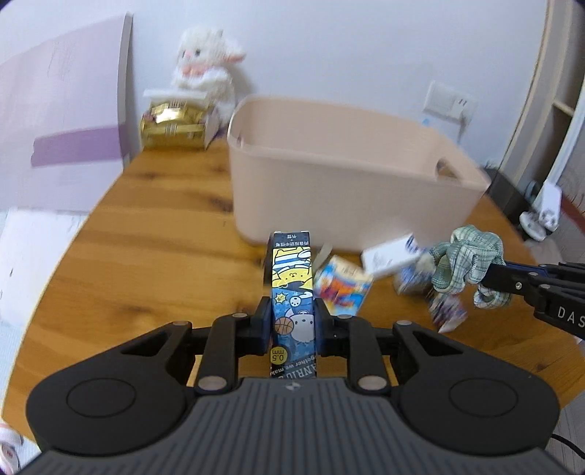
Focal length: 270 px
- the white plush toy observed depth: 45.7 centimetres
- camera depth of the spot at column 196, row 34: 41.4 centimetres
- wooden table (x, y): column 146, row 234
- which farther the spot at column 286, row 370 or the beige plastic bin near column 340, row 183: the beige plastic bin near column 340, row 183
